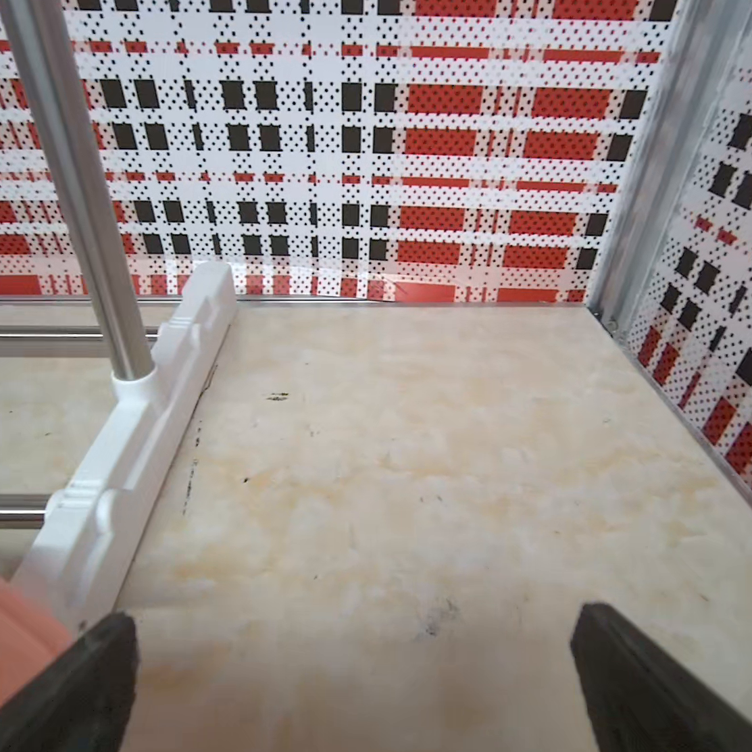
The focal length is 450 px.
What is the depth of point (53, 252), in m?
0.512
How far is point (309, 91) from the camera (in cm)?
42.0
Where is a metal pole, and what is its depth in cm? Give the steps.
Pixel: (93, 204)
Endpoints: (56, 188), (104, 174)
Span in the image = √((104 - 56)² + (188 - 174)²) = 50 px
Physical span ≈ 2.2 cm
Distance from the camera = focal length × physical span / span in the image = 450 × 2.2 / 50 = 19.8 cm
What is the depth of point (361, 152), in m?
0.450
